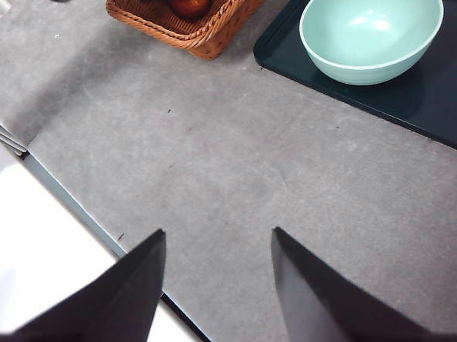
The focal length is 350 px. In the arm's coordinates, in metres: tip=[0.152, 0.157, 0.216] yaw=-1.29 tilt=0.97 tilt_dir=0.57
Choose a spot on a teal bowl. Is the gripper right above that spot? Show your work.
Teal bowl: at (368, 24)
Where the gripper would land: (306, 310)
Gap right in the picture ≈ 0.102 m
Gap up in the picture ≈ 0.274 m
Picture right, in the arm's axes = (cos(yaw), sin(yaw)) = (cos(-1.29), sin(-1.29)) = (0.277, -0.961)
Picture up, in the arm's axes = (-sin(yaw), cos(yaw)) = (0.961, 0.277)
Move = gap right · picture right + gap up · picture up = 0.102 · (0.277, -0.961) + 0.274 · (0.961, 0.277) = (0.292, -0.022) m
Target = tip + move = (0.152, 0.157) + (0.292, -0.022) = (0.444, 0.135) m
Distance to move = √(0.292² + (-0.022)²) = 0.293 m
Lined up (within 0.02 m)? 0.293 ≥ 0.02, so no
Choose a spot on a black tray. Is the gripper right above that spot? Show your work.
Black tray: at (418, 100)
Where the gripper would land: (306, 310)
Gap right in the picture ≈ 0.124 m
Gap up in the picture ≈ 0.175 m
Picture right, in the arm's axes = (cos(yaw), sin(yaw)) = (cos(-1.29), sin(-1.29)) = (0.277, -0.961)
Picture up, in the arm's axes = (-sin(yaw), cos(yaw)) = (0.961, 0.277)
Move = gap right · picture right + gap up · picture up = 0.124 · (0.277, -0.961) + 0.175 · (0.961, 0.277) = (0.203, -0.071) m
Target = tip + move = (0.152, 0.157) + (0.203, -0.071) = (0.355, 0.086) m
Distance to move = √(0.203² + (-0.071)²) = 0.215 m
Lined up (within 0.02 m)? 0.215 ≥ 0.02, so no
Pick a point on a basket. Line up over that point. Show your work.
Basket: at (205, 38)
Where the gripper would land: (306, 310)
Gap right in the picture ≈ -0.064 m
Gap up in the picture ≈ 0.263 m
Picture right, in the arm's axes = (cos(yaw), sin(yaw)) = (cos(-1.29), sin(-1.29)) = (0.277, -0.961)
Picture up, in the arm's axes = (-sin(yaw), cos(yaw)) = (0.961, 0.277)
Move = gap right · picture right + gap up · picture up = -0.064 · (0.277, -0.961) + 0.263 · (0.961, 0.277) = (0.235, 0.134) m
Target = tip + move = (0.152, 0.157) + (0.235, 0.134) = (0.387, 0.291) m
Distance to move = √(0.235² + 0.134²) = 0.271 m
Lined up before the move (within 0.02 m)? 0.271 ≥ 0.02, so no
